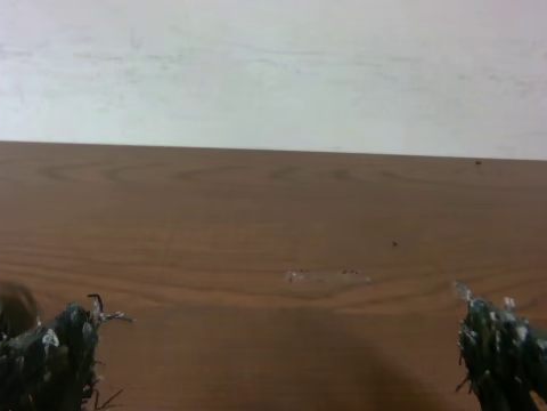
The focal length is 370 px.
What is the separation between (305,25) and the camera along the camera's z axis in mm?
525

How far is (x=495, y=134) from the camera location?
0.605m

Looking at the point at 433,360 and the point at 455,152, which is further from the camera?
the point at 455,152

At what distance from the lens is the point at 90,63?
0.552m

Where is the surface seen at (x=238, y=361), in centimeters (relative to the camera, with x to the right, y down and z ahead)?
(-2.6, 11.7, 27.8)

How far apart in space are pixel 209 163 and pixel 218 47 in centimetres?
17.2

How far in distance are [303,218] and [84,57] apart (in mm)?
410

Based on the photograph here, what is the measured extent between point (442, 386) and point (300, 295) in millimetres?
132

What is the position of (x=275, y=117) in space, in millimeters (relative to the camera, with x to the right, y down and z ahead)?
(3, -142, 592)

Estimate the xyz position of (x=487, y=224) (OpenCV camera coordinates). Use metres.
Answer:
(0.264, 0.023, 0.456)

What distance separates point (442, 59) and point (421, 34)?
0.052 m

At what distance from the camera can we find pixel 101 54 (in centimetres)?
54.6

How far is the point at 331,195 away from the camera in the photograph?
0.499m

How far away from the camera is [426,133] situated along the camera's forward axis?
23.78 inches

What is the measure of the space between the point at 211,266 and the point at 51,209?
0.228 m

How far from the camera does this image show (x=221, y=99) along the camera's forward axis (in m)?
0.579

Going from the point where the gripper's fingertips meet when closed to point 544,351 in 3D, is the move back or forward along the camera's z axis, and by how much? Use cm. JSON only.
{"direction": "back", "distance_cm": 2.7}

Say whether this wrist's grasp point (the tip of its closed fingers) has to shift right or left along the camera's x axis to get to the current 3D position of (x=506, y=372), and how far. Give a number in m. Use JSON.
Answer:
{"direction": "right", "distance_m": 0.052}

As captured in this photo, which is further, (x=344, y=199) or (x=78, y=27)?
(x=78, y=27)

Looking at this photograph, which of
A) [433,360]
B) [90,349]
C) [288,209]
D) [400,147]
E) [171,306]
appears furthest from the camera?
[400,147]

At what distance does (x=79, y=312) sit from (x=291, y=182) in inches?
17.76

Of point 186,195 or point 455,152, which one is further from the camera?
point 455,152

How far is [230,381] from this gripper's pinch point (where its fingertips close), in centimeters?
19.4

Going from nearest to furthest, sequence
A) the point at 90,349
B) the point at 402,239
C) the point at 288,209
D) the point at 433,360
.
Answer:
the point at 90,349
the point at 433,360
the point at 402,239
the point at 288,209

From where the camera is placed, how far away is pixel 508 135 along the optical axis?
1.983 ft

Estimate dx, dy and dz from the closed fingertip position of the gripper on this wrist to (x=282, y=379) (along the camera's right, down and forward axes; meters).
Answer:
(0.007, 0.091, 0.172)

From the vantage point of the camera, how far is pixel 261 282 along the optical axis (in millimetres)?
352
